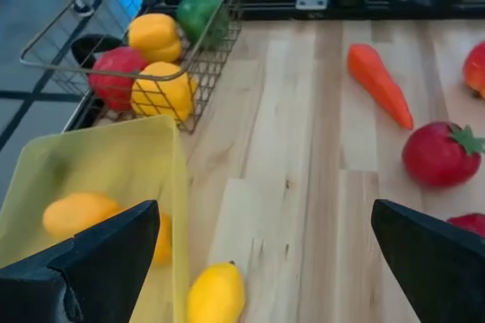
Query: Sideways distance, fingertips to the long orange plastic carrot? A rough figure will do.
Result: right by 16cm
Query: how do i move the hand so it points straight at the yellow pepper at (x=153, y=35), left/right and up/down
A rough figure will do.
Result: left by 14cm, then up by 9cm
Query: Give me the side offset to the green pepper at (x=195, y=22), measured from the fingertips. A rough figure will do.
Result: left by 8cm
Query: Given the gripper's current pointing direction, how far ahead of the fingertips is the yellow pepper at (x=153, y=35)? A rough figure will do.
Result: ~38cm
Query: wrist camera vertical offset from the gripper's centerline to the long orange plastic carrot
A rough figure will do.
Result: up by 4cm
Query: How much more forward travel do the fingers need to be level with the long orange plastic carrot? A rough figure will do.
Result: ~31cm
